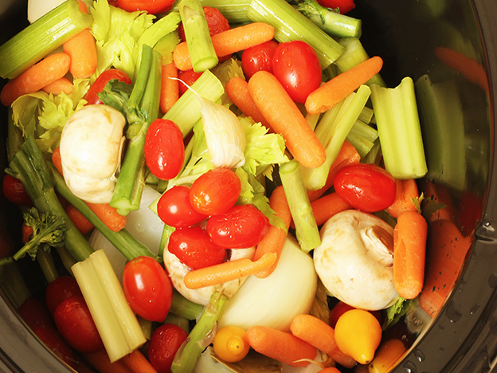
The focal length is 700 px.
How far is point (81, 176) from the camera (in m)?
0.330
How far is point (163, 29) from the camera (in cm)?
36.7
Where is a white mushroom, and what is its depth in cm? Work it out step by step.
Location: (357, 260)
Edge pixels: (342, 210), (373, 310)
Apparent size = √((373 - 342)² + (310 - 210)²) = 105 px
Physical size ≈ 4.9 cm
Depth = focal length · physical size / apparent size = 700 · 4.9 / 105 = 32.7 cm
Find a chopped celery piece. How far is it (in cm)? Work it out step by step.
Location: (108, 305)
Edge pixels: (88, 256), (128, 352)
Apparent size = √((128 - 88)² + (352 - 256)²) = 104 px
Physical size ≈ 4.9 cm
Depth = focal length · physical size / apparent size = 700 · 4.9 / 104 = 33.0 cm
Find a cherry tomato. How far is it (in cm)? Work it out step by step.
Location: (147, 288)
Edge pixels: (137, 258), (159, 320)
Apparent size = √((159 - 137)² + (320 - 258)²) = 66 px
Physical size ≈ 3.1 cm
Depth = focal length · physical size / apparent size = 700 · 3.1 / 66 = 32.9 cm
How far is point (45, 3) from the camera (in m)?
0.370
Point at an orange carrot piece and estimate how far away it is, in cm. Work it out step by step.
Location: (228, 41)
Edge pixels: (173, 59), (272, 28)
Apparent size = √((272 - 173)² + (59 - 28)²) = 104 px
Physical size ≈ 5.5 cm
Depth = focal length · physical size / apparent size = 700 · 5.5 / 104 = 37.0 cm
